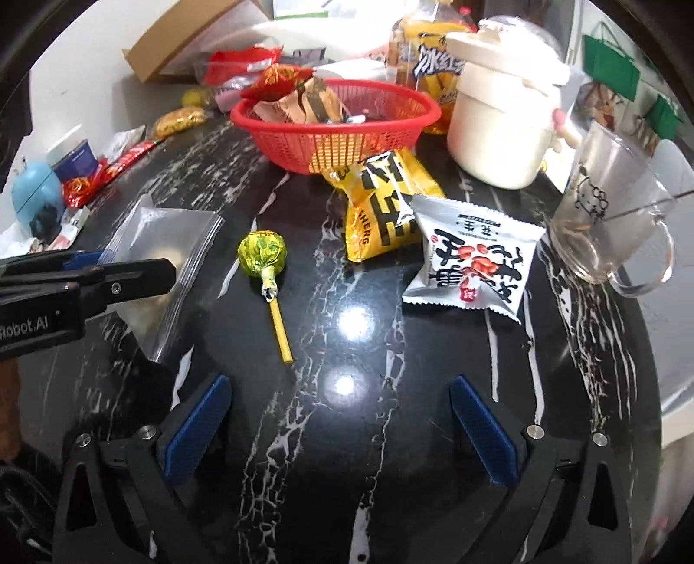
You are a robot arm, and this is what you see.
Need the closer of the cream lidded pot at pixel (498, 126) and the green-wrapped lollipop at pixel (262, 256) to the camera.
The green-wrapped lollipop
Can you estimate how far the silver peanut packet at pixel (472, 256) is from the yellow packet at pixel (382, 208)?
Approx. 5.5 cm
I want to know how far the yellow packet at pixel (382, 208) is from the camera.
Approx. 14.1 cm
From this vantage point, how far off is the silver peanut packet at pixel (472, 256)?
Approx. 11.8 cm
Check which of the spot at pixel (125, 378) and the spot at pixel (458, 144) is farther from the camera.
The spot at pixel (458, 144)
camera to the table at pixel (347, 434) distance pls
Approx. 10.2 cm
How far into the scene is the spot at pixel (446, 503), counting from the camera?
Approx. 8.2 cm
